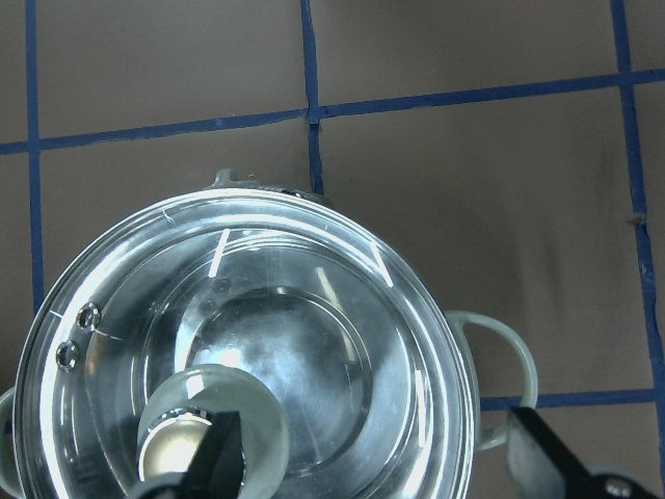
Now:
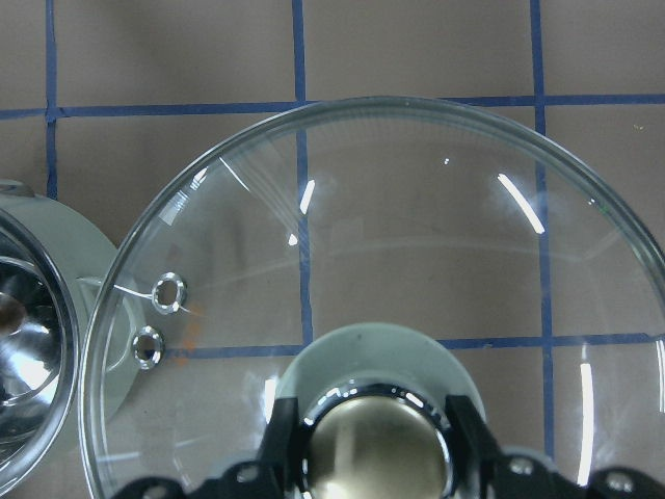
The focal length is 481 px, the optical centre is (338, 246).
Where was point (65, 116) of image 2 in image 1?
[331, 116]
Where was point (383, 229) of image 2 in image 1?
out of view
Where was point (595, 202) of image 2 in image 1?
out of view
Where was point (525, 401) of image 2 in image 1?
out of view
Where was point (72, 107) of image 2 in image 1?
[338, 105]
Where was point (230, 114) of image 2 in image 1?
[534, 97]
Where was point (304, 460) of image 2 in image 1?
moved
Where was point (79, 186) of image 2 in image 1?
[351, 198]
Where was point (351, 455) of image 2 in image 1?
out of view
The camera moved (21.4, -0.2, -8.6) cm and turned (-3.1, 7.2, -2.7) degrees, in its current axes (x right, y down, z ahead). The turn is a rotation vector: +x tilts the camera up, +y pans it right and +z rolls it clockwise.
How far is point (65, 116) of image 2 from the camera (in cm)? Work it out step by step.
Same point in image 1: (331, 116)
Lens distortion: small
Without the rotation = (331, 116) rotated by (3.1, -7.2, 2.7) degrees = (276, 85)
Shift in x = 276 - 65 = 211 px
Pixels from centre = 276 - 338 = -62 px
Depth = (focal length * move right - pixels from centre * move ahead) / shift = (481 * 21.4 - (-62) * (-8.6)) / 211 = (10293.4 - 533.2) / 211 = 9760.2 / 211 = 46.3 cm
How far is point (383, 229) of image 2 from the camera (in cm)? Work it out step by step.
Same point in image 1: out of view, so can't triangulate
Estimated depth ~ 46.4 cm
